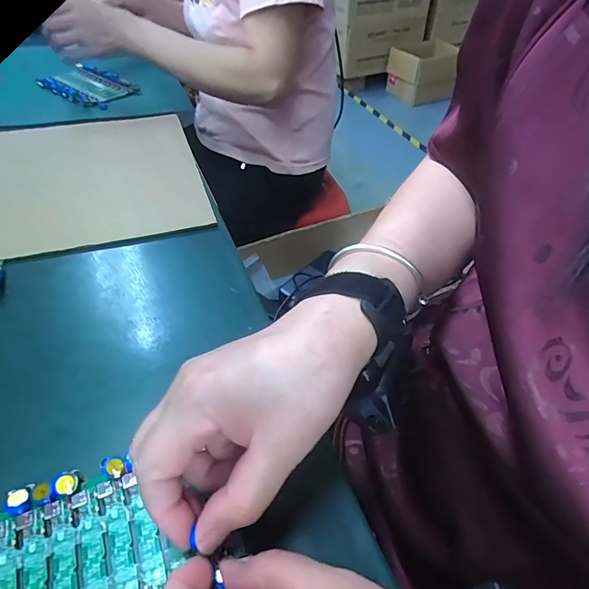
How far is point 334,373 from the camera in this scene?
0.675ft

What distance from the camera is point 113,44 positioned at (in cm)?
65.2

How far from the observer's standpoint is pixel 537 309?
0.187m

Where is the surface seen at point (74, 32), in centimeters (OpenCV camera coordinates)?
(-34.7, -41.2, 66.2)

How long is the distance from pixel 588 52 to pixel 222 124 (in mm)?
710

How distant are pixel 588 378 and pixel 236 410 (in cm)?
15.4

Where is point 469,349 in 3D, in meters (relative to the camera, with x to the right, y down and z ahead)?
(0.105, 0.033, 0.252)

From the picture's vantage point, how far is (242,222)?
0.819m

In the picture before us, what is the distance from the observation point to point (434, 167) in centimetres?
33.6

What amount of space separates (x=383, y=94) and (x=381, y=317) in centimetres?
257.6

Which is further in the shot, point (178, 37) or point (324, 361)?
point (178, 37)

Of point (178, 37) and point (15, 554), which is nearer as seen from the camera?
point (15, 554)

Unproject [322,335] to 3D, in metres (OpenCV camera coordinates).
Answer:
(0.014, 0.020, 0.210)

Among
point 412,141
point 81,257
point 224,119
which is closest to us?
point 81,257

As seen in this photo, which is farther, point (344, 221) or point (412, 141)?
point (412, 141)

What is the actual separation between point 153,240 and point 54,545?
0.876 ft

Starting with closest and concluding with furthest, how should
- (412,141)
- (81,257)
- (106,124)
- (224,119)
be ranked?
1. (81,257)
2. (106,124)
3. (224,119)
4. (412,141)

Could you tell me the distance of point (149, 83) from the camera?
676 millimetres

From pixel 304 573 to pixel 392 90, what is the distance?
8.916ft

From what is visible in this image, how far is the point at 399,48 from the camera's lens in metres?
2.414

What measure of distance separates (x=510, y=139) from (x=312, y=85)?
630mm

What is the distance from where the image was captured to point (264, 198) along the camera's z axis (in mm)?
799

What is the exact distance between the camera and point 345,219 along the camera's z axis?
69.1cm
